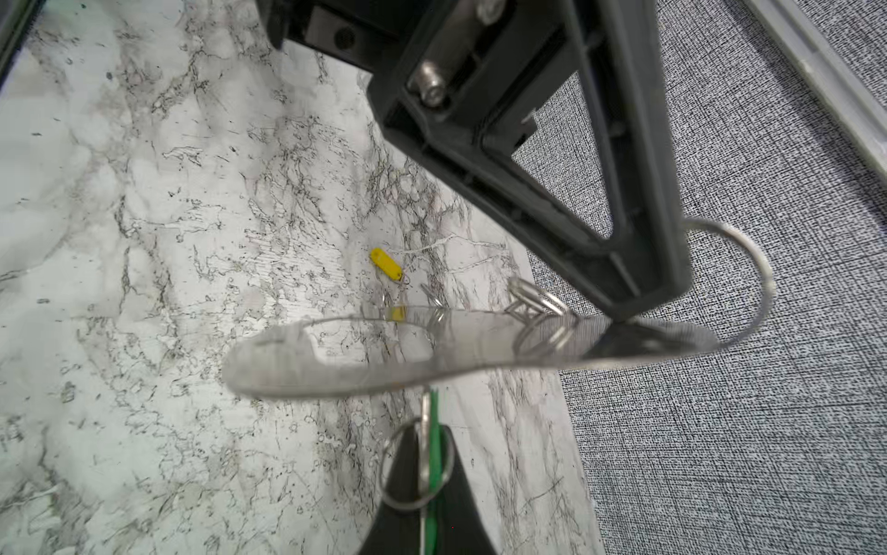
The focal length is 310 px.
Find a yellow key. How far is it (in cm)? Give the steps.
Pixel: (380, 257)
Edges: (372, 249), (401, 279)
Size in the image = √((401 - 372)² + (279 - 249)²) = 42 px
True size ≈ 5.0 cm
Distance from the camera = focal length · true size / size in the image = 310 · 5.0 / 42 = 36.9 cm
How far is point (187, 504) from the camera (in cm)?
20.4
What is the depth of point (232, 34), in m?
0.360
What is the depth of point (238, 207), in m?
0.295
